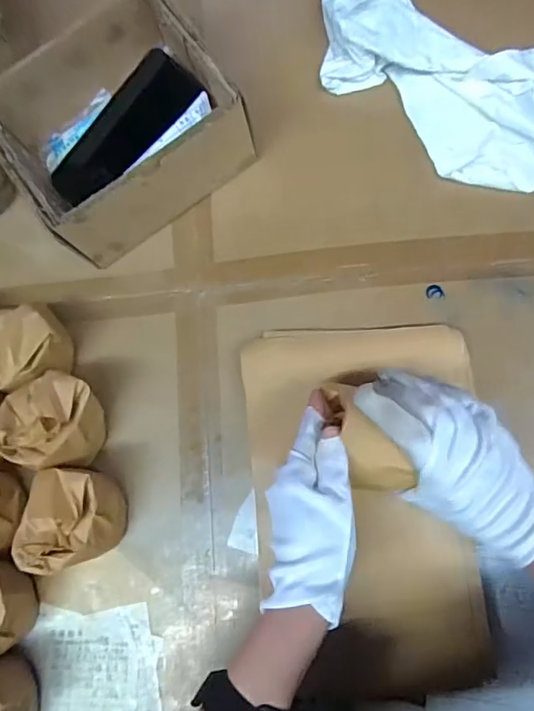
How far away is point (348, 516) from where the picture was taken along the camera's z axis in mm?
330

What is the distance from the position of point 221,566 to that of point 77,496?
0.468 ft

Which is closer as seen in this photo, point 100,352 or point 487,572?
point 487,572

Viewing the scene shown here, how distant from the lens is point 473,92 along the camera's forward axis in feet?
1.636

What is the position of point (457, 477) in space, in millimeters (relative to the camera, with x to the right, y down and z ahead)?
(132, 85, 340)

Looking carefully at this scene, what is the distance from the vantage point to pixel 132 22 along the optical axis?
19.63 inches

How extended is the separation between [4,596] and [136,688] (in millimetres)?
140

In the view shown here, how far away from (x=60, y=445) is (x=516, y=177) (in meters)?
0.480

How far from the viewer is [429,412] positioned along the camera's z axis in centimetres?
35.4

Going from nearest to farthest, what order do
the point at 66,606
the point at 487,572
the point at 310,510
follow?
the point at 310,510 < the point at 487,572 < the point at 66,606

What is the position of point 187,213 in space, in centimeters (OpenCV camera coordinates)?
(-8.0, -14.4, 53.6)

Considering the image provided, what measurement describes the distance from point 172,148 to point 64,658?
1.522 ft

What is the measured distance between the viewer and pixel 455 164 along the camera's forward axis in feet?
1.603

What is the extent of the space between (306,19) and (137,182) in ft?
0.907

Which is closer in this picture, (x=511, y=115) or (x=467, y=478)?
(x=467, y=478)

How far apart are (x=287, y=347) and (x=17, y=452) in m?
0.248

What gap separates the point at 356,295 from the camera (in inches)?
19.26

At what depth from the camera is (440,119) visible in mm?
502

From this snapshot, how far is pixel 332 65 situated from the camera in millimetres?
524

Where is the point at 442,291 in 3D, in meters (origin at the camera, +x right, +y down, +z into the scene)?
(0.168, -0.061, 0.477)

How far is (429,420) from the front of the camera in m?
0.350

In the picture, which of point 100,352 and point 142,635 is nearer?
point 142,635

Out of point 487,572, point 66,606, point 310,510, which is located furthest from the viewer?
point 66,606
